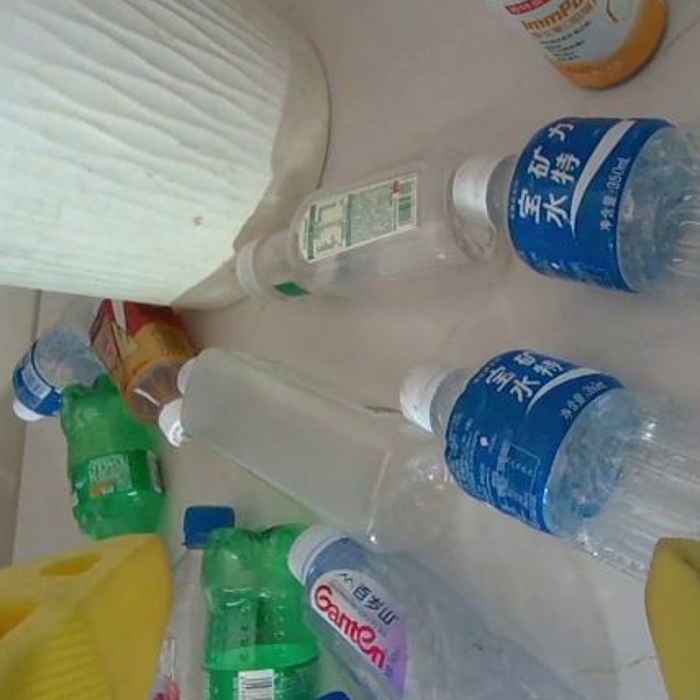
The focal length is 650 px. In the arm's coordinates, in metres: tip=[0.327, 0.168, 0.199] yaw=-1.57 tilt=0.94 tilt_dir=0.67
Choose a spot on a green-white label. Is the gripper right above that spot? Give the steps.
Green-white label: pixel (354, 218)
Where the gripper would land: (682, 526)
Error right in the image: about -0.139 m
Error up in the image: about 0.133 m
Image right, in the arm's axes = (cos(yaw), sin(yaw)) = (cos(-1.57), sin(-1.57)) = (0.001, -1.000)
Image up, in the arm's axes = (-sin(yaw), cos(yaw)) = (1.000, 0.001)
Move = error right * image right + error up * image up = -0.139 * (0.001, -1.000) + 0.133 * (1.000, 0.001) = (0.133, 0.139) m
New position = tip + move = (0.327, 0.168) + (0.133, 0.139) = (0.460, 0.307) m
Length of the move = sqrt(0.133^2 + 0.139^2) = 0.192 m
Lined up (within 0.02 m)? 0.192 >= 0.02, so no
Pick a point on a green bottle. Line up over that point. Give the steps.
Green bottle: pixel (113, 451)
Where the gripper would land: (682, 526)
Error right in the image: about -0.398 m
Error up in the image: about 0.030 m
Image right, in the arm's axes = (cos(yaw), sin(yaw)) = (cos(-1.57), sin(-1.57)) = (0.001, -1.000)
Image up, in the arm's axes = (-sin(yaw), cos(yaw)) = (1.000, 0.001)
Move = error right * image right + error up * image up = -0.398 * (0.001, -1.000) + 0.030 * (1.000, 0.001) = (0.030, 0.398) m
New position = tip + move = (0.327, 0.168) + (0.030, 0.398) = (0.357, 0.566) m
Length of the move = sqrt(0.030^2 + 0.398^2) = 0.399 m
Lined up before moving (within 0.02 m)? 0.399 >= 0.02, so no
